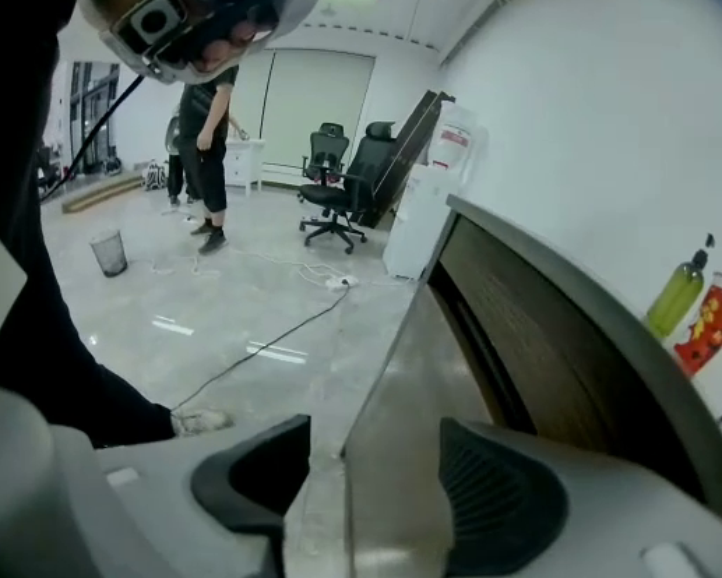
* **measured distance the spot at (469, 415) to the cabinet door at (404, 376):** 5.0 inches
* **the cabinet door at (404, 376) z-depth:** 9.2 inches
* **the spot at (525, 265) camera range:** 3.8 inches
